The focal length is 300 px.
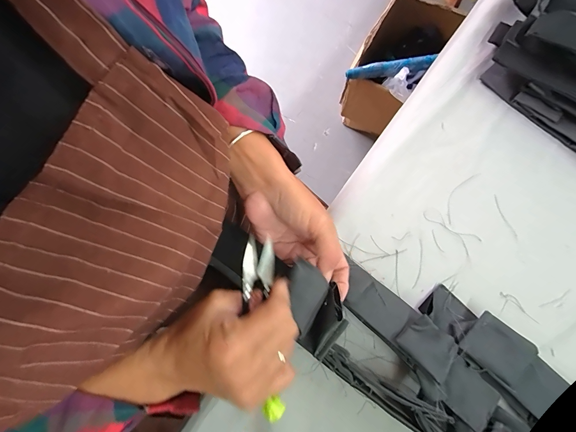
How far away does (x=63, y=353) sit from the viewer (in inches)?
6.18

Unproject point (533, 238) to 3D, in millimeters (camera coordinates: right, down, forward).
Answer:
(275, 25, 335)

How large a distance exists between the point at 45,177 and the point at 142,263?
66mm

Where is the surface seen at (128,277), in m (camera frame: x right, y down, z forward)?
(-0.091, 0.035, 0.169)

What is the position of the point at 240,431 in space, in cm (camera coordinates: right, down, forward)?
(-4.7, 21.6, 29.9)

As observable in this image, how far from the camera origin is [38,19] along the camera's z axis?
0.388 feet

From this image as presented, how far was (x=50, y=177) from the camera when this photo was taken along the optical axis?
5.32 inches

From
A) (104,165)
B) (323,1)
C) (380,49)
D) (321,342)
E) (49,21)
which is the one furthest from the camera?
(323,1)

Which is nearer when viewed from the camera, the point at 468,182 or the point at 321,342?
the point at 321,342

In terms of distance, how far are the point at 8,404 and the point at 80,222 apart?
103 mm

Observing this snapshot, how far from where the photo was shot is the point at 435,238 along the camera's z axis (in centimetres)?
34.0

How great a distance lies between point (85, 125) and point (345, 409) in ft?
1.058

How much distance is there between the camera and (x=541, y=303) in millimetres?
316

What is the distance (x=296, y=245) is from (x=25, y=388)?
21.2cm

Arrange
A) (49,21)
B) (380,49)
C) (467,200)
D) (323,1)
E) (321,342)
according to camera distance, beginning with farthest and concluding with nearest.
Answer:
1. (323,1)
2. (380,49)
3. (467,200)
4. (321,342)
5. (49,21)

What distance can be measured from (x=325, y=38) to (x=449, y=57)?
1117 mm

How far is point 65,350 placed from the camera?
6.18 inches

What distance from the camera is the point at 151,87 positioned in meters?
0.154

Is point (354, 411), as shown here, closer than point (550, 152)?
Yes

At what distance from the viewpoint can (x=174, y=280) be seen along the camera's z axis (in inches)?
7.81

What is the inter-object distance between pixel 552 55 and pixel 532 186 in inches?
6.01

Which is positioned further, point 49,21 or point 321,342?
point 321,342

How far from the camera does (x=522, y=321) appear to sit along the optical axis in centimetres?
31.1
